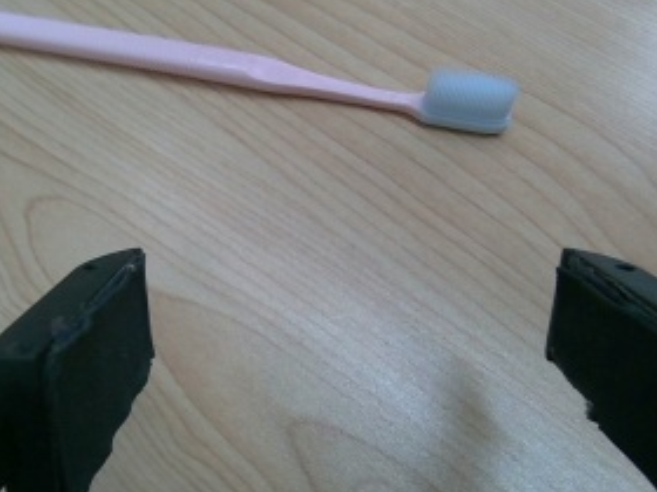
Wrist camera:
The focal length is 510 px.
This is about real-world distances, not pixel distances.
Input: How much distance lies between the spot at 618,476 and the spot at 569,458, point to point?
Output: 0.4 in
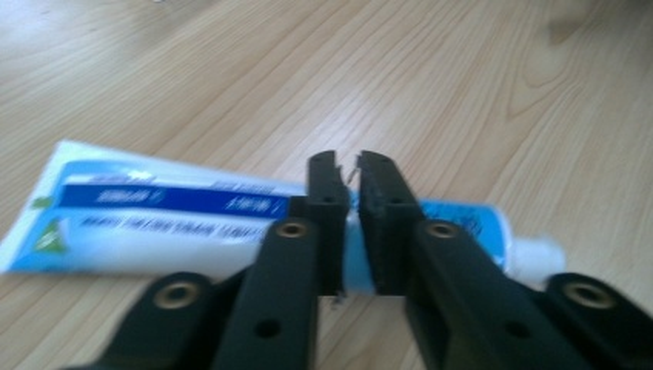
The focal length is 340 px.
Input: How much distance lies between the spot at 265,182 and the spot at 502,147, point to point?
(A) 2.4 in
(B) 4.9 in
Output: (B)
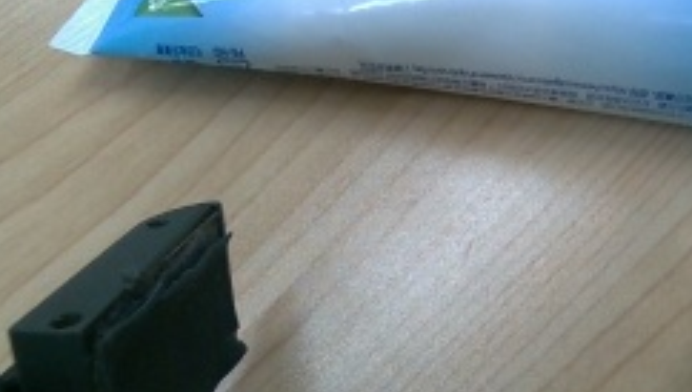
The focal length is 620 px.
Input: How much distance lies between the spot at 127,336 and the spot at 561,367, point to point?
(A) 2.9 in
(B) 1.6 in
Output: (A)
